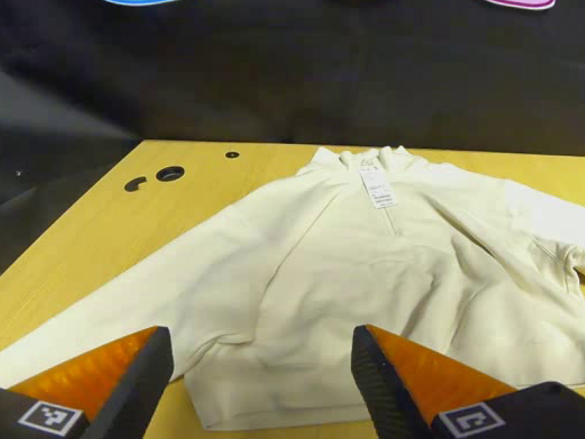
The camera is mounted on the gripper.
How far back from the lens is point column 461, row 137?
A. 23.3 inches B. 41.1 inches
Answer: A
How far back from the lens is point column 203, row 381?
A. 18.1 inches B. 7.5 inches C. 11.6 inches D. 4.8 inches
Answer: C
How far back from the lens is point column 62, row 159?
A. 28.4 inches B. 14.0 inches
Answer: A
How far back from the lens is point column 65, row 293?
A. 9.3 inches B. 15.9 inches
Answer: B
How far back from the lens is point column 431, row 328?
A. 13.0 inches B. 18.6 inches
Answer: A
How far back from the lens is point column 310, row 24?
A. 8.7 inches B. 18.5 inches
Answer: B
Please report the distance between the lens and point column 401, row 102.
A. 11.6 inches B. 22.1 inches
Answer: B
